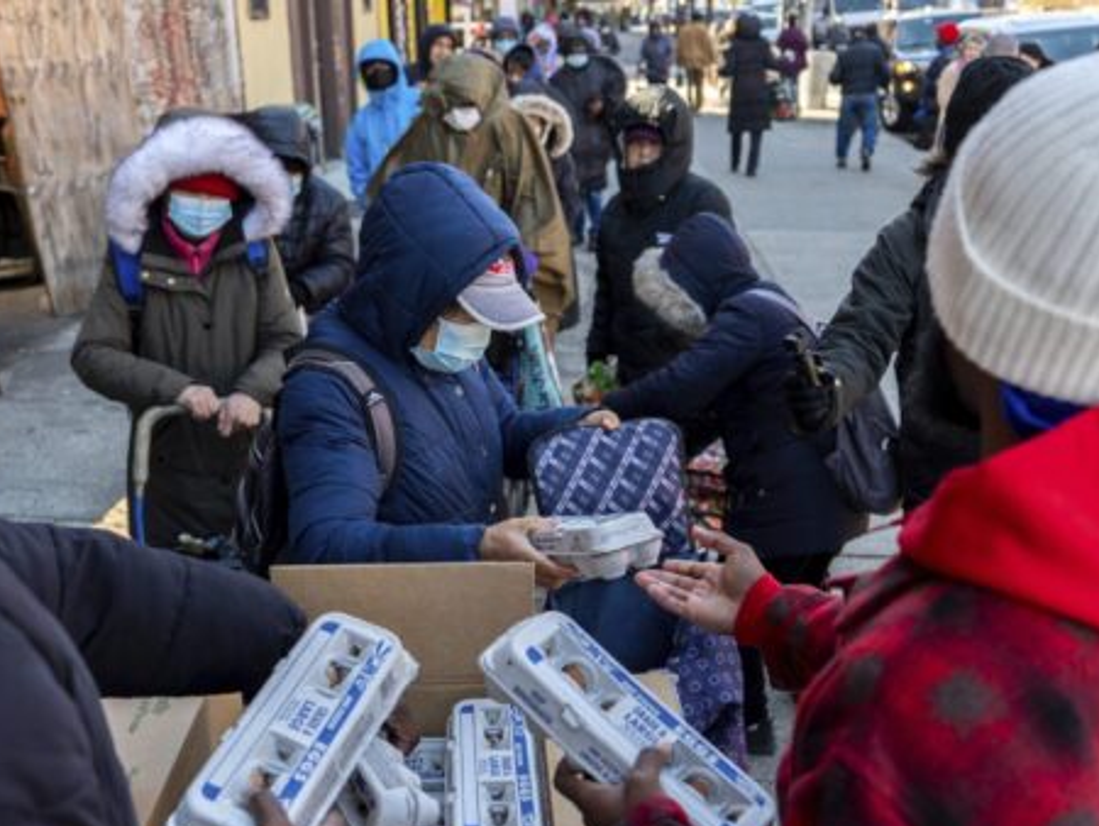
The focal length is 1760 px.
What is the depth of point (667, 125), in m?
4.45
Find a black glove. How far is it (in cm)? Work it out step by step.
Position in the image: (812, 394)
Edges: (804, 353), (819, 431)
Size in the image = √((819 − 804)² + (431 − 353)²) = 79 px
True size ≈ 14.6 cm
Depth = focal length × true size / size in the image = 1760 × 14.6 / 79 = 325.3 cm
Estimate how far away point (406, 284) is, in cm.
281.8
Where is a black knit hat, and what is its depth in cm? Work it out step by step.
Position in the image: (978, 96)
Edges: (941, 150), (1012, 57)
Size in the image = √((1012 − 941)² + (150 − 57)²) = 117 px
True size ≈ 22.1 cm
Depth = focal length × true size / size in the image = 1760 × 22.1 / 117 = 332.4 cm
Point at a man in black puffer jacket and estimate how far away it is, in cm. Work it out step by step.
Position in the image: (904, 318)
Edges: (904, 504), (973, 64)
Size in the image = √((973 − 904)² + (504 − 64)²) = 445 px
True size ≈ 83.3 cm
Depth = focal length × true size / size in the image = 1760 × 83.3 / 445 = 329.5 cm
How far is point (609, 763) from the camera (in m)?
2.21
